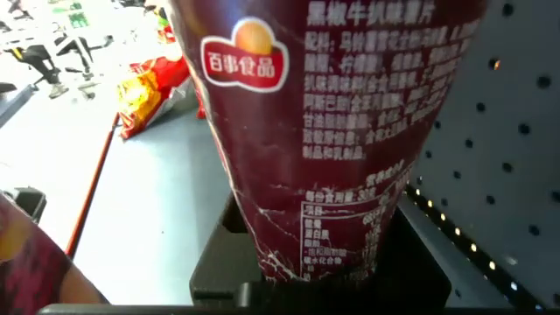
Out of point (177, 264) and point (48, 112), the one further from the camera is point (48, 112).
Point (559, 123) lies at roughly 11.8 cm from the camera.
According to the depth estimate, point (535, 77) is 12.1 cm from the camera.
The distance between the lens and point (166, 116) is 49.8 cm.
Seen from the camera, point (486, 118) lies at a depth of 14.7 cm.
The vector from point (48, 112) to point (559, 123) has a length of 330.6 cm.
